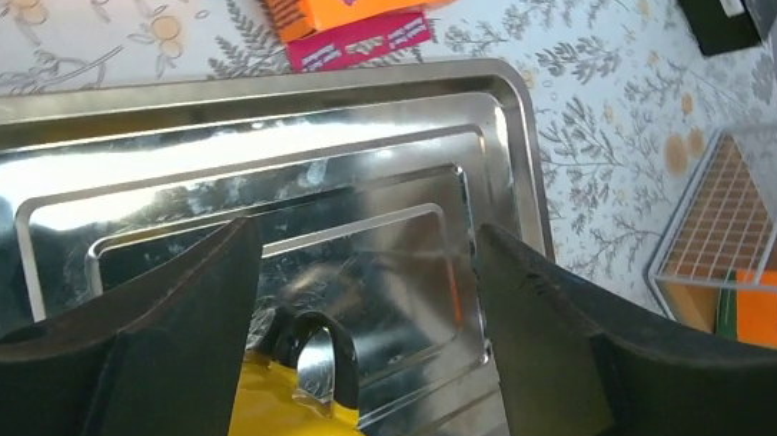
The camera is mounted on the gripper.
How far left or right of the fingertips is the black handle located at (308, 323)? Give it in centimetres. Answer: 3.1 cm left.
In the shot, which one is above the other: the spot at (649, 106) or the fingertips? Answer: The spot at (649, 106).
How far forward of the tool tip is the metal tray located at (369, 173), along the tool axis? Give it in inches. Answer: 4.7 in.
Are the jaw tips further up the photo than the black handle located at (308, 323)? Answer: Yes.
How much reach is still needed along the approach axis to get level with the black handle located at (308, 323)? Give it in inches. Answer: 1.4 in.
